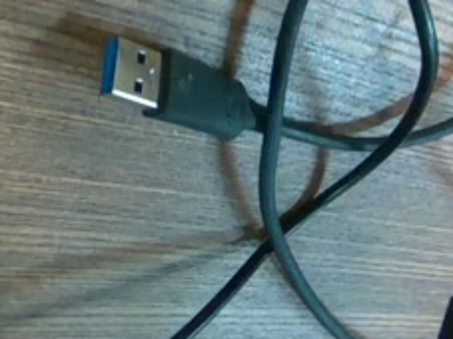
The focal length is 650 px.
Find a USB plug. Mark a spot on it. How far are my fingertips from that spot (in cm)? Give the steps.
Where the fingertips would meet: pixel (154, 320), depth ≈ 9.5 cm
USB plug: pixel (188, 96), depth ≈ 14.0 cm
Ahead = object depth - fingertip depth = 14.0 - 9.5 = 4.5 cm
Right of the fingertips ≈ 0.7 cm
Down from the fingertips ≈ -3.3 cm
Total distance = sqrt(ahead^2 + right^2 + down^2) = sqrt(4.5^2 + 0.7^2 + (-3.3)^2) = 5.6 cm
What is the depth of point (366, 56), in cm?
17.0
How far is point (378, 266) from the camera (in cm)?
20.4
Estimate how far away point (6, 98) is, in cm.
13.2
